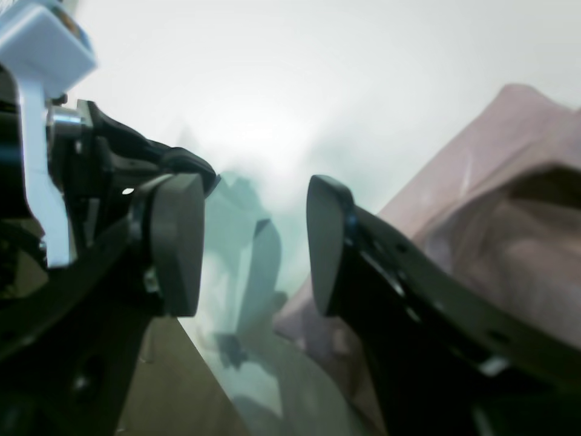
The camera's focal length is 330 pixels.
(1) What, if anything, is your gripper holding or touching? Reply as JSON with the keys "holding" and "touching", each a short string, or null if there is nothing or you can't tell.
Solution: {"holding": null, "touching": "brownish cloth"}
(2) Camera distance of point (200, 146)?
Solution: 28.1 centimeters.
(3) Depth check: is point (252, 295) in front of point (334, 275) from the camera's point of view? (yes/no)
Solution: No.
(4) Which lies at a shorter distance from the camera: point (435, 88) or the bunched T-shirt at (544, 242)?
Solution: The bunched T-shirt at (544, 242).
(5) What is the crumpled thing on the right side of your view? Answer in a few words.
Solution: A bunched-up piece of brownish cloth
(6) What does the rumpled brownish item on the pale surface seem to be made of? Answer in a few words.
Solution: Soft fabric
